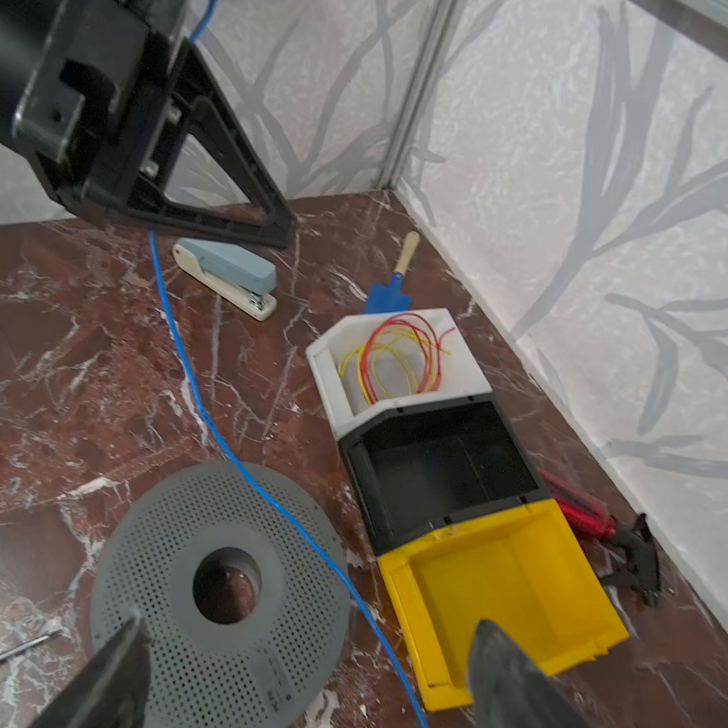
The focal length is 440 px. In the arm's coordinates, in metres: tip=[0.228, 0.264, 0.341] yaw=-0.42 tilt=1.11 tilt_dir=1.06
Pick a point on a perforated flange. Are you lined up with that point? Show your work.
Perforated flange: at (240, 675)
Where the gripper would land if lowered vertically: (228, 703)
Gap right in the picture ≈ 0.007 m
Gap up in the picture ≈ 0.015 m
Picture right, in the arm's axes = (cos(yaw), sin(yaw)) = (cos(-0.42), sin(-0.42)) = (0.913, -0.408)
Picture up, in the arm's axes = (-sin(yaw), cos(yaw)) = (0.408, 0.913)
Move = gap right × picture right + gap up × picture up = 0.007 × (0.913, -0.408) + 0.015 × (0.408, 0.913) = (0.013, 0.011) m
Goal = tip + move = (0.228, 0.264) + (0.013, 0.011) = (0.241, 0.275) m
Distance to move = √(0.013² + 0.011²) = 0.017 m
Lined up (within 0.02 m)? 0.017 < 0.02, so yes
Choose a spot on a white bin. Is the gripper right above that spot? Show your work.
White bin: at (347, 409)
Where the gripper would land if lowered vertically: (228, 703)
Gap right in the picture ≈ 0.109 m
Gap up in the picture ≈ 0.257 m
Picture right, in the arm's axes = (cos(yaw), sin(yaw)) = (cos(-0.42), sin(-0.42)) = (0.913, -0.408)
Picture up, in the arm's axes = (-sin(yaw), cos(yaw)) = (0.408, 0.913)
Move = gap right × picture right + gap up × picture up = 0.109 × (0.913, -0.408) + 0.257 × (0.408, 0.913) = (0.204, 0.190) m
Goal = tip + move = (0.228, 0.264) + (0.204, 0.190) = (0.432, 0.454) m
Distance to move = √(0.204² + 0.190²) = 0.279 m
Lined up (within 0.02 m)? 0.279 ≥ 0.02, so no
